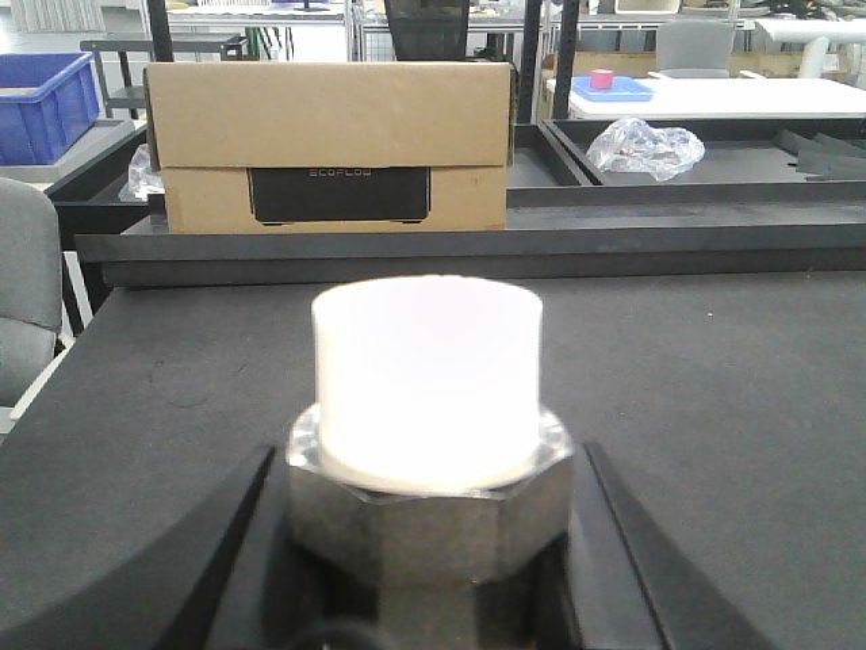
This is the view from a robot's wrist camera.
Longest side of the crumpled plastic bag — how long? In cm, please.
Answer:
22.2cm
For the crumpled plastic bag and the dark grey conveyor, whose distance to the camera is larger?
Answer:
the crumpled plastic bag
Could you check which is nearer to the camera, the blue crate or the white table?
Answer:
the blue crate
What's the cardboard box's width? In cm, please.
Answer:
21.8cm
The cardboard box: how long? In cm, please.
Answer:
47.2cm
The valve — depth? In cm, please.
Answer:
8.1cm
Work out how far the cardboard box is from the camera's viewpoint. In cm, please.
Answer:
87.7cm
